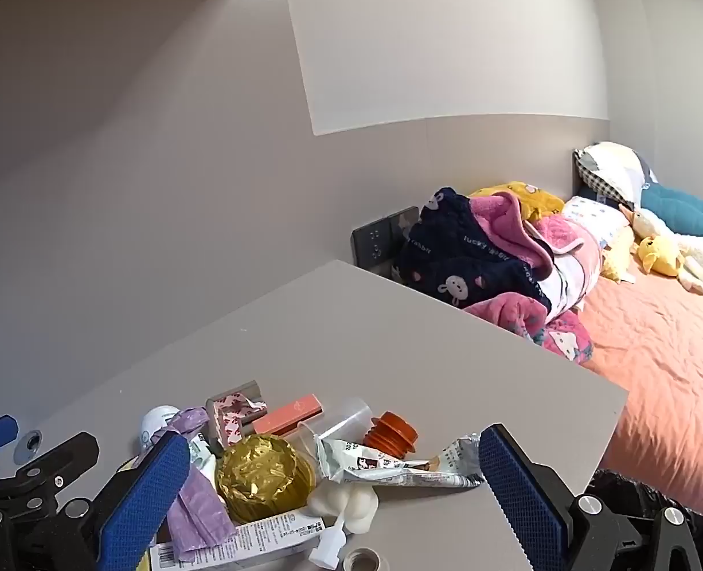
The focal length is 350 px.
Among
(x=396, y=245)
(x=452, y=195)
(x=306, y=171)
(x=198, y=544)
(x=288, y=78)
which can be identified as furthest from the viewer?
(x=396, y=245)

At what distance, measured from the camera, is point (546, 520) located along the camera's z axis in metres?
0.060

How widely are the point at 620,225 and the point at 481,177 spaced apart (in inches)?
31.88

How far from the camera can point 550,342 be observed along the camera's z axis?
593 millimetres

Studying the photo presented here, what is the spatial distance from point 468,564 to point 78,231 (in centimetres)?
52.0

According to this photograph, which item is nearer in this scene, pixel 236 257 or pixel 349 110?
pixel 236 257

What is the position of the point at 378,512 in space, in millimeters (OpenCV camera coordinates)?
(23, 172, 228)

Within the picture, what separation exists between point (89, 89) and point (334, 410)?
469mm

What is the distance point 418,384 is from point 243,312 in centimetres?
29.3

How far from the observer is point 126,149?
0.346 metres

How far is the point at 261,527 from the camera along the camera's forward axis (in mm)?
197

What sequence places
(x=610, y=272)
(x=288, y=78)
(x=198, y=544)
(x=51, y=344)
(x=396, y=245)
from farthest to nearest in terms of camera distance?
(x=610, y=272) → (x=396, y=245) → (x=288, y=78) → (x=51, y=344) → (x=198, y=544)

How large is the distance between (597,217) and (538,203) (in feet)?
2.234

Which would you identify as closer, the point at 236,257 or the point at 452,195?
the point at 236,257

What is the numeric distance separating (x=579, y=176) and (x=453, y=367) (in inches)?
67.00

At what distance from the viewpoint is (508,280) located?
1.716ft

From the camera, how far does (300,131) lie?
0.500 meters

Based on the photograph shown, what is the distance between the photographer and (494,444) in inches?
3.74

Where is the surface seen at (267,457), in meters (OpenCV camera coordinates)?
(-0.066, 0.134, 0.246)

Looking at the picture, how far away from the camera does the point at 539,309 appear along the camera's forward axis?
1.575 ft

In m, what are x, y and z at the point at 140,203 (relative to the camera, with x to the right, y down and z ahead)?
(-0.264, -0.113, 0.381)

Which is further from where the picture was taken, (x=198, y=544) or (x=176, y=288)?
(x=176, y=288)

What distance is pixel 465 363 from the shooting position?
358 mm
